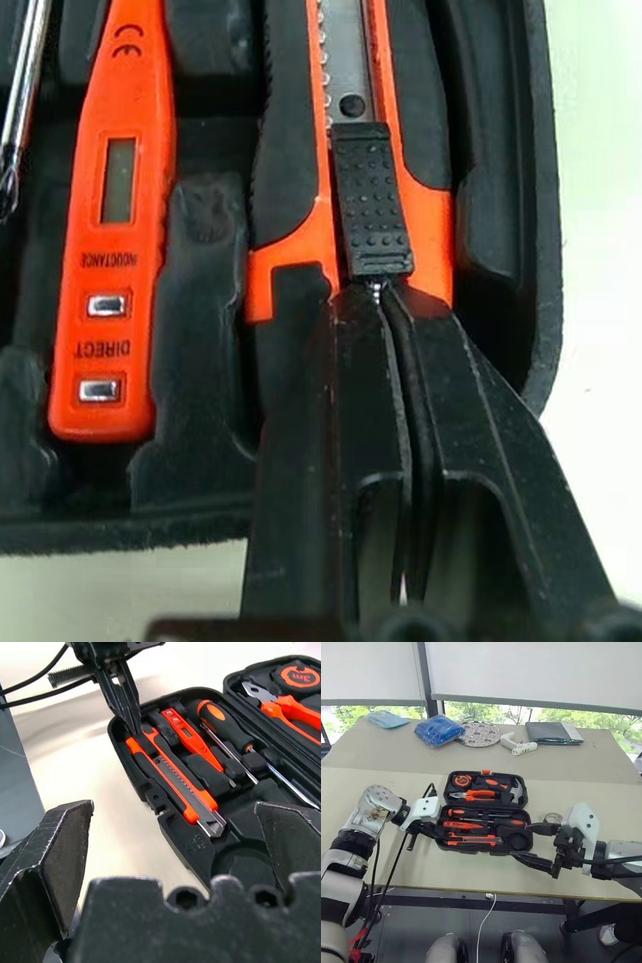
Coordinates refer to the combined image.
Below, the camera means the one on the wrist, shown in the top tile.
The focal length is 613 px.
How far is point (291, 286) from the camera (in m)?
0.102
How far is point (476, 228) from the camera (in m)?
0.106
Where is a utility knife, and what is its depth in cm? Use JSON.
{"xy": [355, 84], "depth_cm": 11.5}
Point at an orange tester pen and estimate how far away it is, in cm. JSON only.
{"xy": [112, 207], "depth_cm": 10.5}
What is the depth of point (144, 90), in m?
0.113
